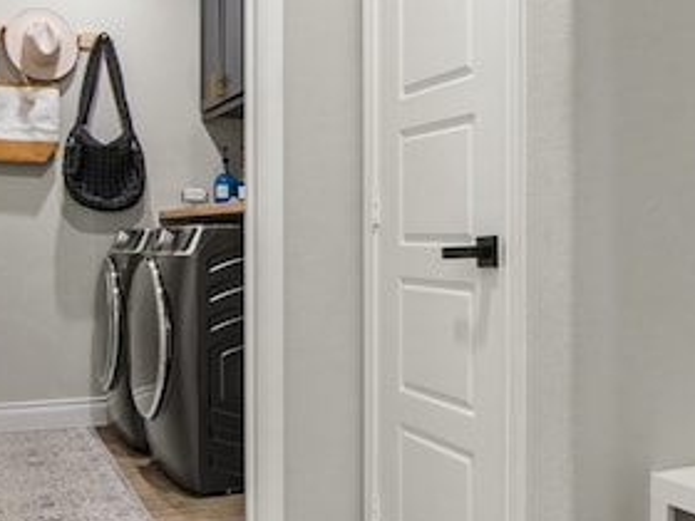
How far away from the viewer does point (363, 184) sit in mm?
2400

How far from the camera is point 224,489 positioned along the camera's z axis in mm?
3449

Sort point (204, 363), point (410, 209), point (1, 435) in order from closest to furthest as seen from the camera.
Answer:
point (410, 209) → point (204, 363) → point (1, 435)

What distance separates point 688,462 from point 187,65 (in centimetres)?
372

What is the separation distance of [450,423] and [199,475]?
1.62 m

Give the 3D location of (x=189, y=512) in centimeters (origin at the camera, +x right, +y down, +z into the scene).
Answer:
(-52, 85, 325)

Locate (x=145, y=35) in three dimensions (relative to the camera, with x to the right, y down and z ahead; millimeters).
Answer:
(-1002, -1131, 4750)

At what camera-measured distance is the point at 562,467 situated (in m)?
1.59

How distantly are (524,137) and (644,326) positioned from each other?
409 mm

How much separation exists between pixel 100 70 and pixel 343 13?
8.40 feet

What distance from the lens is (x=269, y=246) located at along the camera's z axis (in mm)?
2326

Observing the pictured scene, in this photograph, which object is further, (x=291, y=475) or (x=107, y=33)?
(x=107, y=33)

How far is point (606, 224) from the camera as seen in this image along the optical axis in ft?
5.23

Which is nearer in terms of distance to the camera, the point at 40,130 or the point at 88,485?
the point at 88,485

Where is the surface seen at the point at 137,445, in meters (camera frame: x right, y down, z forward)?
(-0.90, 0.80, 4.18)

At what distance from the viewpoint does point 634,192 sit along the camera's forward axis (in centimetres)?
161

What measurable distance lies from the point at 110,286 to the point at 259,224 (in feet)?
7.27

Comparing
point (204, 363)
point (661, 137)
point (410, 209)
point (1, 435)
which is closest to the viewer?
point (661, 137)

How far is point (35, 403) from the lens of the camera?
15.1ft

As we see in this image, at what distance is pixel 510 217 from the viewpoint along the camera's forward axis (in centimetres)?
175

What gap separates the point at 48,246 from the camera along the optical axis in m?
4.62

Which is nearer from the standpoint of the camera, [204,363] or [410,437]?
[410,437]

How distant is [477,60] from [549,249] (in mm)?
476
